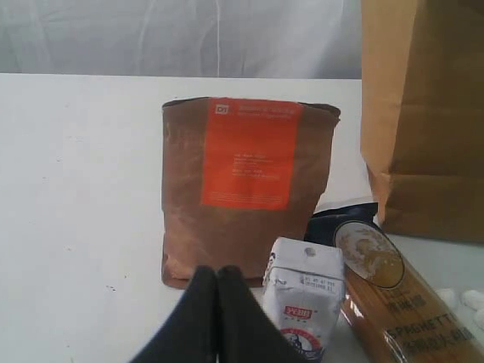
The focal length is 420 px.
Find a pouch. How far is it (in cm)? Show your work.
Position in the image: (246, 188)
Opposite edges: (162, 192), (321, 193)
Size in the image = sqrt((321 - 162)**2 + (193 - 192)**2) = 159 px
Actual size ~ 12.0 cm
Distance = focal length * actual size / size in the image = 420 * 12.0 / 159 = 31.7 cm
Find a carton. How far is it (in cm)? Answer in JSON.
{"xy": [306, 297], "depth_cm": 25.2}
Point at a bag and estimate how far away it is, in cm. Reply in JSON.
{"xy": [424, 119], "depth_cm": 35.6}
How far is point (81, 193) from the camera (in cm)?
46.5
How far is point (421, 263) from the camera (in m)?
0.41
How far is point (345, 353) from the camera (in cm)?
32.4
